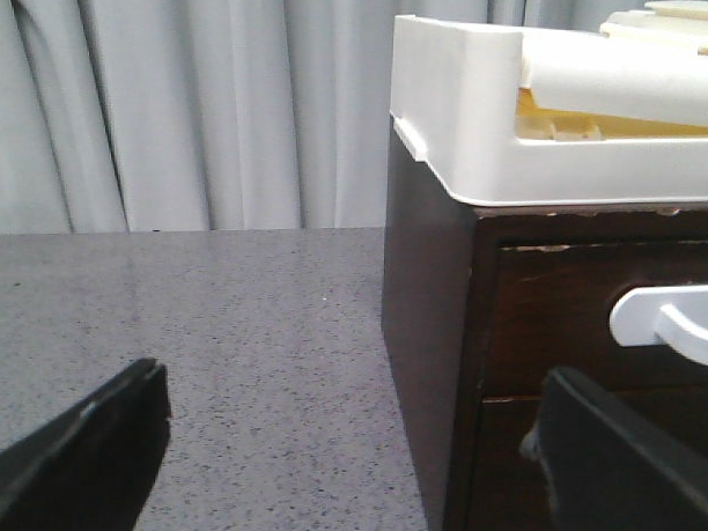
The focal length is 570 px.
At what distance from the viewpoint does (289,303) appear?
1.948 feet

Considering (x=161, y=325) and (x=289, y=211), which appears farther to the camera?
(x=289, y=211)

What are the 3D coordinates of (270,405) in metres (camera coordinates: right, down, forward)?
(-0.065, 0.109, 0.452)

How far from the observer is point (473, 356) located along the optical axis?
0.267 metres

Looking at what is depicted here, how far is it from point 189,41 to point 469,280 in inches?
22.37

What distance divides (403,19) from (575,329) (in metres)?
0.237

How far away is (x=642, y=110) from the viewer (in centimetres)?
23.5

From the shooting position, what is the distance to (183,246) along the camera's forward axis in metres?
0.719

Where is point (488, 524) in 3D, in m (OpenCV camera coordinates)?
(0.072, 0.138, 0.314)

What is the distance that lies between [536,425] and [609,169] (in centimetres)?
12.9

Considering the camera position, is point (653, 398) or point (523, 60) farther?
point (653, 398)

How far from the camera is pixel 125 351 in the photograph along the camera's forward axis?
51.8cm

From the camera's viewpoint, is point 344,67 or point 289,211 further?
point 289,211

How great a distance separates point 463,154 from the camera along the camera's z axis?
0.248 m

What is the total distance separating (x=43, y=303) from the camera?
59.4 centimetres

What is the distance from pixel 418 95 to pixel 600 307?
159 millimetres

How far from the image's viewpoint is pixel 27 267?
2.181 feet
